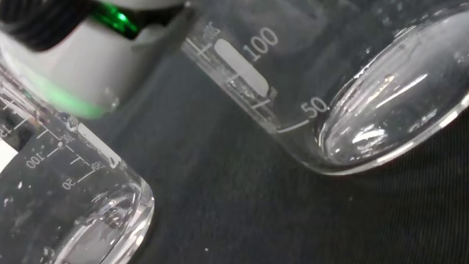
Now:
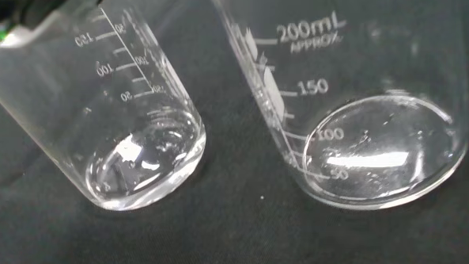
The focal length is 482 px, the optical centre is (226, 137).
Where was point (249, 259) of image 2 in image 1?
out of view
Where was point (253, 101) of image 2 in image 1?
[202, 149]
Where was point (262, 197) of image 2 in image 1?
[205, 253]
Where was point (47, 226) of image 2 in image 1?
out of view
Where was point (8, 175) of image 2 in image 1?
out of view
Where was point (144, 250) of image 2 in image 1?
out of view
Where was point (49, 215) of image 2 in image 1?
out of view
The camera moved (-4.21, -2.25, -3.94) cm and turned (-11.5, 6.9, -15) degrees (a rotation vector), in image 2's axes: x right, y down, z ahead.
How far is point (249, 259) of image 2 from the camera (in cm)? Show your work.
In image 1: out of view, so can't triangulate
Depth by eye: about 16.7 cm
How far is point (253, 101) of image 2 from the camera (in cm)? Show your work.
In image 1: (202, 149)
Lens distortion: small
With the camera's turn undone = (202, 149) rotated by (11.5, -6.9, 15) degrees = (153, 37)
Disparity in x = 153 - 253 = -100 px
Pixels from centre = 153 - 226 = -73 px
Depth = (focal length * move right - pixels from centre * move ahead) / disparity = (482 * (-4.21) - (-73) * (-3.94)) / (-100) = (-2029.22 - 287.62) / (-100) = -2316.84 / (-100) = 23.2 cm
